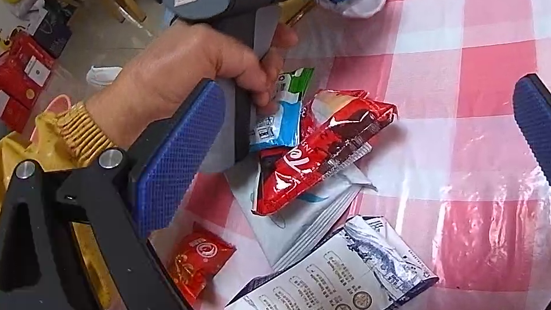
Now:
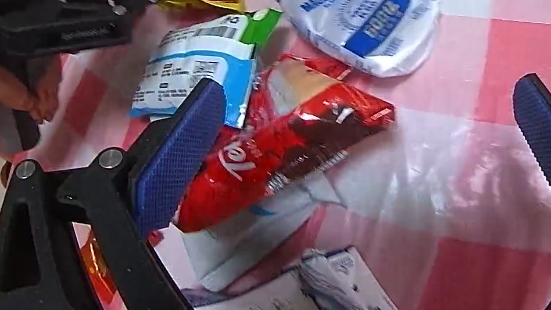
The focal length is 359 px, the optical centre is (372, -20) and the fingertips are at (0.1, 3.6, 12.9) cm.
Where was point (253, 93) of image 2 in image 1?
[302, 120]
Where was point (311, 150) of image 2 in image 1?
[345, 143]
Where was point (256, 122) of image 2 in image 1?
[306, 137]
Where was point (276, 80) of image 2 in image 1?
[316, 105]
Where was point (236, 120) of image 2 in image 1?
[295, 141]
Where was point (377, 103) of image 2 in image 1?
[385, 105]
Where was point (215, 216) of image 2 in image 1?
[283, 200]
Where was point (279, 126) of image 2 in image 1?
[322, 130]
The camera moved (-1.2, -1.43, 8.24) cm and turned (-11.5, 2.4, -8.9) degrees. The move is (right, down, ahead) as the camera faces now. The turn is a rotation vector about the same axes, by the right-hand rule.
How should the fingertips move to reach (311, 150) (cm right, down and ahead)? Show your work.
Same point in image 1: (345, 143)
Lens distortion: large, but it has little effect on this depth
With the camera's turn undone = (345, 143) rotated by (11.5, -2.4, 8.9) degrees = (314, 56)
Parallax in y = 56 - 150 = -94 px
Pixels from centre = 56 - (-20) = 76 px
Depth = (focal length * move down - pixels from centre * move ahead) / parallax = (359 * (-1.43) - 76 * 8.24) / (-94) = (-513.37 - 626.24) / (-94) = -1139.61 / (-94) = 12.1 cm
Right of the camera ≈ -2.3 cm
Down from the camera ≈ 6.3 cm
From the fingertips = (right, down, depth) - fingertips = (-2.3, 6.3, 12.1) - (0.1, 3.6, 12.9) = (-2.4, 2.7, -0.8) cm
Is that point where the fingertips would close? no
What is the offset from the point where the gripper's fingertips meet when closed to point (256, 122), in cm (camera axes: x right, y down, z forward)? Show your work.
Same point in image 1: (306, 137)
Lens distortion: large, but it has little effect on this depth
With the camera's turn undone = (306, 137) rotated by (11.5, -2.4, 8.9) degrees = (278, 46)
Parallax in y = 46 - 122 = -76 px
Pixels from centre = 46 - (-20) = 66 px
Depth = (focal length * move down - pixels from centre * move ahead) / parallax = (359 * (-1.43) - 66 * 8.24) / (-76) = (-513.37 - 543.84) / (-76) = -1057.21 / (-76) = 13.9 cm
Right of the camera ≈ -5.0 cm
Down from the camera ≈ 6.0 cm
From the fingertips = (right, down, depth) - fingertips = (-5.0, 6.0, 13.9) - (0.1, 3.6, 12.9) = (-5.1, 2.4, 1.0) cm
Is that point where the fingertips would close? no
